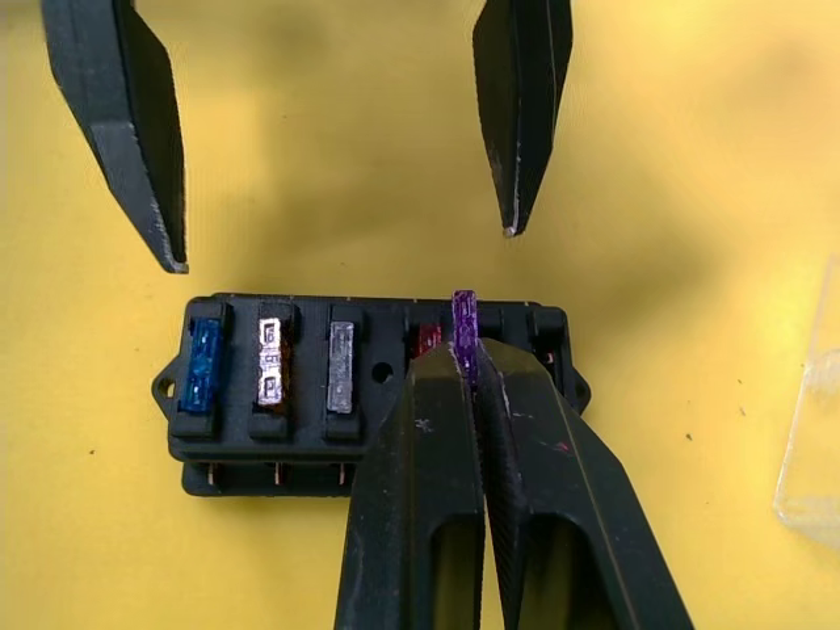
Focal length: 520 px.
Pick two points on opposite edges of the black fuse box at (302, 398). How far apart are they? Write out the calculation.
Physical size ≈ 4.5 cm
Opposite edges: (302, 297), (302, 495)
Size in the image = 495 - 297 = 198 px
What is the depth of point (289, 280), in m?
0.144
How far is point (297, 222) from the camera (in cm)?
15.1
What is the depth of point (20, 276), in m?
0.136
